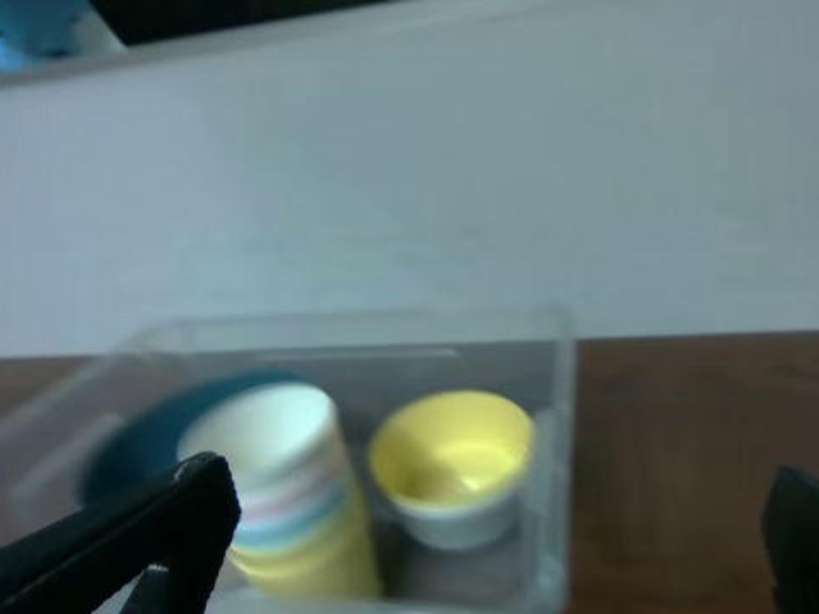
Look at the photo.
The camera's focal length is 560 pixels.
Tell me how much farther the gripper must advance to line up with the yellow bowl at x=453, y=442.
27.9 cm.
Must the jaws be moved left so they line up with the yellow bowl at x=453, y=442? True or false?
True.
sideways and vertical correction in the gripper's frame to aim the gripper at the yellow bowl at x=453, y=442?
3.2 cm left; 20.8 cm down.
